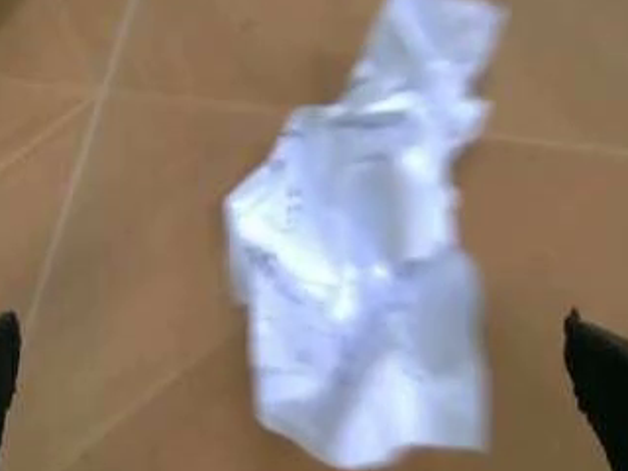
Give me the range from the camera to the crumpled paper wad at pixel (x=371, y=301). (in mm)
I'd estimate 263 millimeters.
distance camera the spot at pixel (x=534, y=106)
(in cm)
I'd estimate 34.3 centimeters.
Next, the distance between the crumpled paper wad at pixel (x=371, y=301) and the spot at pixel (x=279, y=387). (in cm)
~4.6 centimeters
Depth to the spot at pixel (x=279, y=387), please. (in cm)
Maybe 25.6 centimeters.
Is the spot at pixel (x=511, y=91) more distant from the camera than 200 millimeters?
Yes
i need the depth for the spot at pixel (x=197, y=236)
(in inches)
About 13.1 inches.
